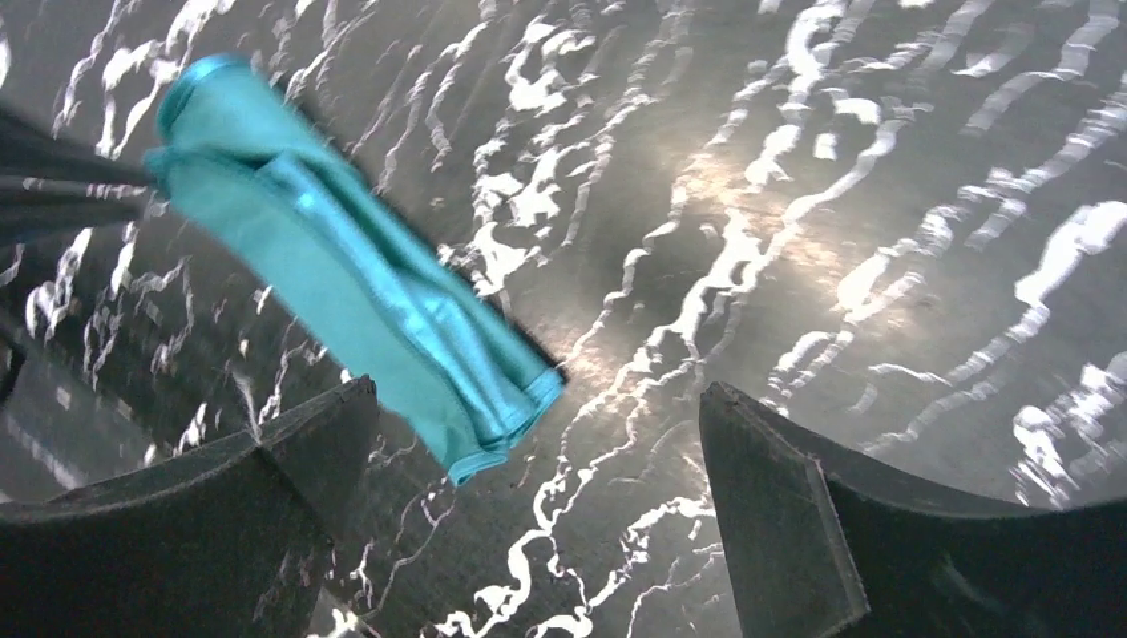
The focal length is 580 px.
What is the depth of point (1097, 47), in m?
0.231
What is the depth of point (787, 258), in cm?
27.1
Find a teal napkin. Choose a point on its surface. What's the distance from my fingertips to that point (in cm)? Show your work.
Where the fingertips would meet: at (534, 393), depth ≈ 14.9 cm
Teal napkin: at (251, 176), depth ≈ 29.6 cm
Ahead = object depth − fingertip depth = 29.6 − 14.9 = 14.7 cm
Right of the fingertips ≈ -15.4 cm
Down from the fingertips ≈ -9.4 cm
Straight-line distance = √(ahead² + right² + down²) = √(14.7² + (-15.4)² + (-9.4)²) = 23.3 cm
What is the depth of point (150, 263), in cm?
35.3
